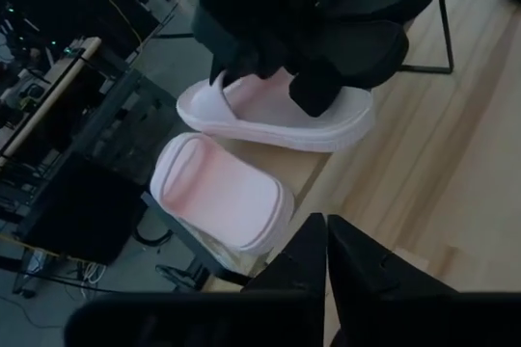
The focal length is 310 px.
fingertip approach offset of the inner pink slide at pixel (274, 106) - 24.4cm
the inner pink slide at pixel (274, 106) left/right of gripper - left
